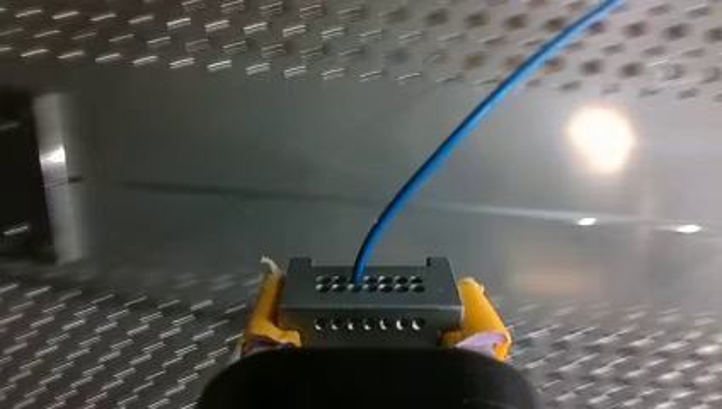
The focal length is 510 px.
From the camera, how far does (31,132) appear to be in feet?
0.91

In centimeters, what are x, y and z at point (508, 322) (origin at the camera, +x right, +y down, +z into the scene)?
(8.4, 6.0, 29.9)

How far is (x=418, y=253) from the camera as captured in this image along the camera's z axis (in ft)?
0.95

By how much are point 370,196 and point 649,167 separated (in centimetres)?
14.9

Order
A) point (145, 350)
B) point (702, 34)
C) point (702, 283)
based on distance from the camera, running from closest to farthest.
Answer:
point (702, 34) → point (702, 283) → point (145, 350)

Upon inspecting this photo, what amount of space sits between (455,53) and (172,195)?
17.1cm

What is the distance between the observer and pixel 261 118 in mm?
275

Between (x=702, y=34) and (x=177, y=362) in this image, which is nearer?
(x=702, y=34)

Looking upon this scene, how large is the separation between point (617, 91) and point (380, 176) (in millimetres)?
129

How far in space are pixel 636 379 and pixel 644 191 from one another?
0.11 m

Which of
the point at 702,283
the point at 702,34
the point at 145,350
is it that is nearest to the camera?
the point at 702,34

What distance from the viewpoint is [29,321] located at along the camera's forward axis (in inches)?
12.31

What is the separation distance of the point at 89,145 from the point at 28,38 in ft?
0.20

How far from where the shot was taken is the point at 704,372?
0.989ft

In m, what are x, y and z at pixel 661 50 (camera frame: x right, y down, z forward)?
(0.150, -0.085, 0.258)

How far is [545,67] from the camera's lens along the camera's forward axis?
263 mm

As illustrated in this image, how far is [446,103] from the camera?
0.27m

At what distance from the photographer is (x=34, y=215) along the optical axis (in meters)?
0.29

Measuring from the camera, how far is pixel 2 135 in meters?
0.28

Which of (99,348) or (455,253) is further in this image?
(99,348)

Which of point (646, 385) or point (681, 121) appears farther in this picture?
point (646, 385)

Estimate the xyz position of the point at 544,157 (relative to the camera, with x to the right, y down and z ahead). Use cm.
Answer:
(9.6, -3.3, 27.4)
